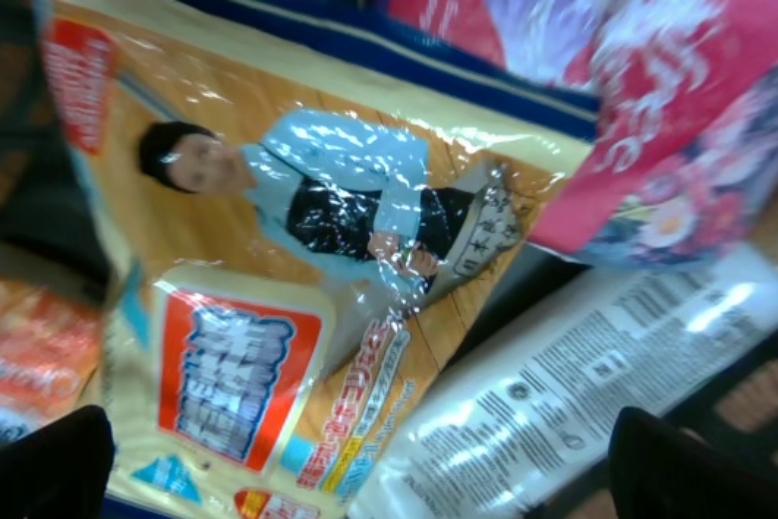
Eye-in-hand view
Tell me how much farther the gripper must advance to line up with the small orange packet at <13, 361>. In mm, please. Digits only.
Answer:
65
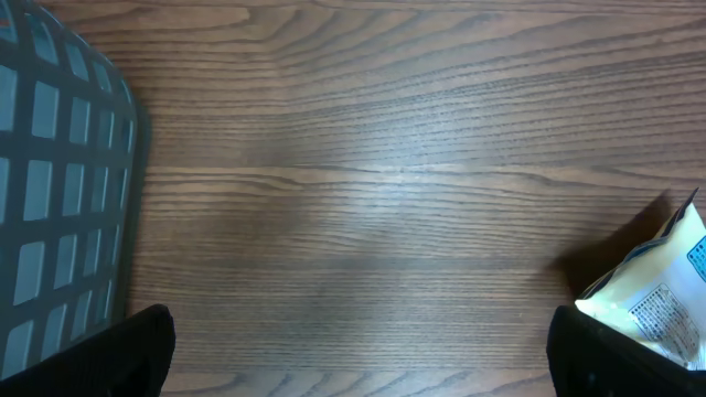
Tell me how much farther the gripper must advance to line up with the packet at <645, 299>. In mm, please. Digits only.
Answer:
108
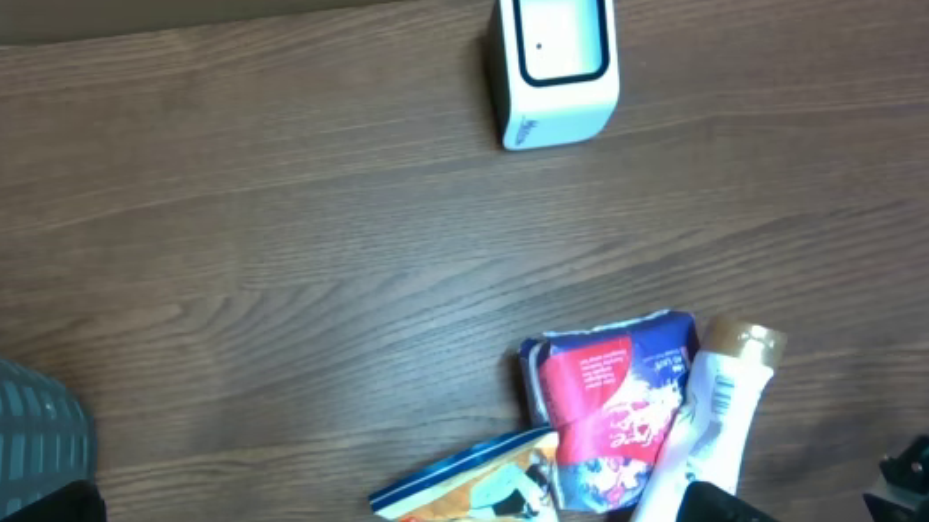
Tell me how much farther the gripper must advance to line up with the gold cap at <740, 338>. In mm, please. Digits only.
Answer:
260
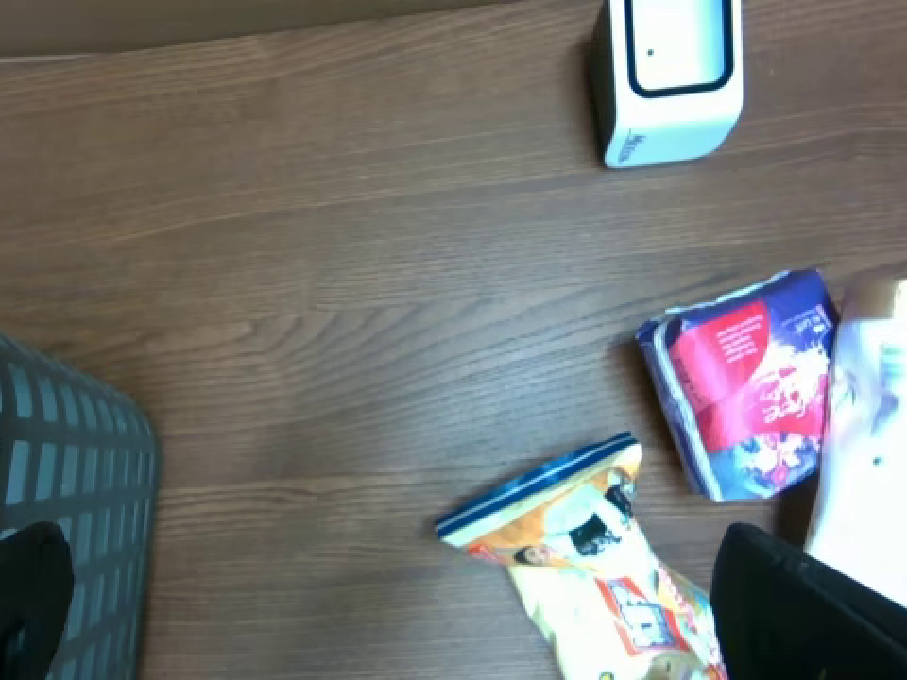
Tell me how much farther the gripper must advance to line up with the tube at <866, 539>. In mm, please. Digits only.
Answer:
198
